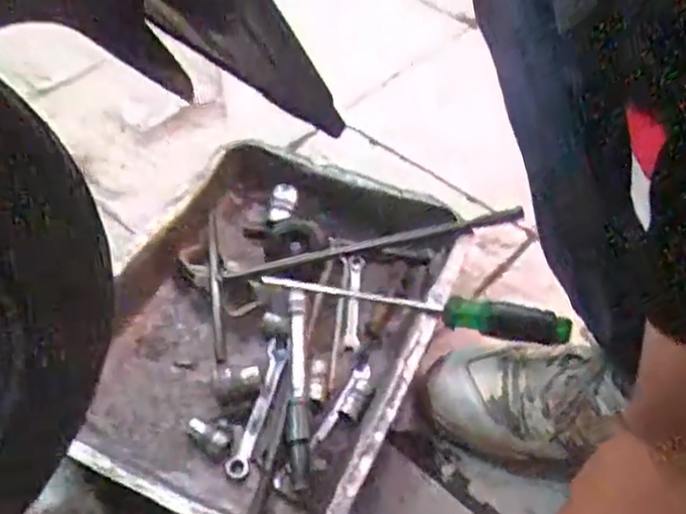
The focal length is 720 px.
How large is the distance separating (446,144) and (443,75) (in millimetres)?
127

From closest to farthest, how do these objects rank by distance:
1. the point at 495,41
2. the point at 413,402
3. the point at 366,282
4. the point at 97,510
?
the point at 495,41
the point at 97,510
the point at 413,402
the point at 366,282

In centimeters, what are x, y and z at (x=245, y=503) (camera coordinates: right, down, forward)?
(-7.7, 19.5, 57.1)

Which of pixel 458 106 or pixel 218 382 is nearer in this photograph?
pixel 218 382

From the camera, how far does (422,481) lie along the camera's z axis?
1.957ft

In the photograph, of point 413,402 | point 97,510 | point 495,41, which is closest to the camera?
point 495,41

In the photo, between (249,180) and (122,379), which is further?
(249,180)

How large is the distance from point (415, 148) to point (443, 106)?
8.2 centimetres

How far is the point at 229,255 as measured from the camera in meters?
0.759

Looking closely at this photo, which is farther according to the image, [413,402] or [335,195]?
[335,195]

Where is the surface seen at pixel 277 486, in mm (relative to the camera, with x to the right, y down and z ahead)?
(-53, 185, 584)

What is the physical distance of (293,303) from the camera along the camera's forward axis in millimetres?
662

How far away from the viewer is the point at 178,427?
626mm

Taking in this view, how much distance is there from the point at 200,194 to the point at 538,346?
1.156 feet

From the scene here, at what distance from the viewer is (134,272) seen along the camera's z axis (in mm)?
680

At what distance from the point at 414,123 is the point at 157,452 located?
724mm

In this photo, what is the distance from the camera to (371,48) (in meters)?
1.075

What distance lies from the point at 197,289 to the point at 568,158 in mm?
379

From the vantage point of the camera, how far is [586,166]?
0.460m

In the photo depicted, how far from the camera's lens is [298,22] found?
101.7cm

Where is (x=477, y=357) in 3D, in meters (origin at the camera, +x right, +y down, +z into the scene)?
(0.117, 0.087, 0.629)

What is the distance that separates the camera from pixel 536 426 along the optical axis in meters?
0.591

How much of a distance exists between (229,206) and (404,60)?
46.1 cm
